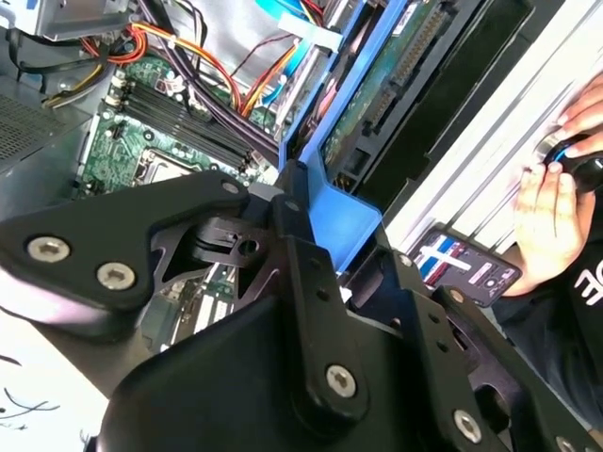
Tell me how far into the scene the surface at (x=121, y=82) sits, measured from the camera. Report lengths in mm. 343 mm from the camera.
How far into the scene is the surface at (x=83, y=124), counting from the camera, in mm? I'd say 371 mm.
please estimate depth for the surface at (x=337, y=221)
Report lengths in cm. 13.3 cm or so.
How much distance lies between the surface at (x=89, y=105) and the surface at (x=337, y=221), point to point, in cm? ~36.1 cm
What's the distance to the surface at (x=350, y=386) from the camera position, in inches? Roughly 2.6 in.
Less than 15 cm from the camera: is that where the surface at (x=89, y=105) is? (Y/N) N
